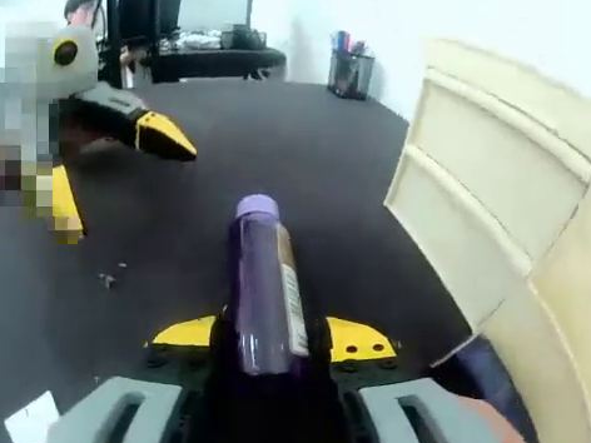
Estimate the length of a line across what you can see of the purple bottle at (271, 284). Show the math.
Physical span ≈ 2.7 cm
Opposite edges: (233, 290), (295, 281)
Span in the image = sqrt((295 - 233)^2 + (290 - 281)^2) = 63 px
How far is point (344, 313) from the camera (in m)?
0.131
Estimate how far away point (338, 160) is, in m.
0.274
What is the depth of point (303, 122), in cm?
35.6
